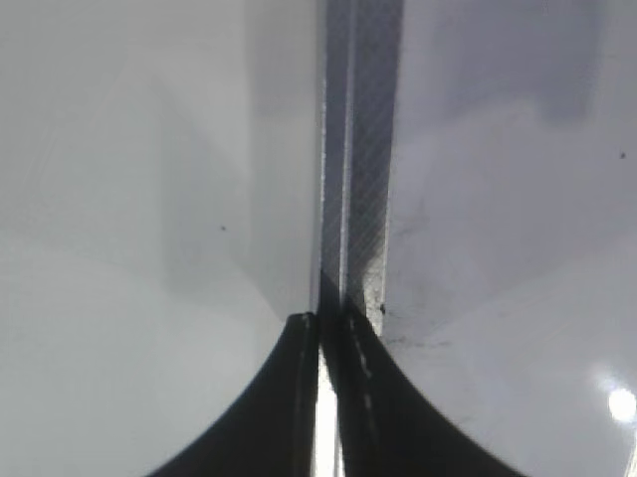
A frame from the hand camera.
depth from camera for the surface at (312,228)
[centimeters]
11.6 centimeters
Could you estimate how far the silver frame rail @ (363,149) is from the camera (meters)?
0.110 meters
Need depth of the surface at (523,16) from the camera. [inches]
4.0 inches
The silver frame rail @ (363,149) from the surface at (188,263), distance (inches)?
2.0 inches
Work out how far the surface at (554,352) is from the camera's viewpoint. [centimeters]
12.8 centimeters
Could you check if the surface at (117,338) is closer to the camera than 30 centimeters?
yes
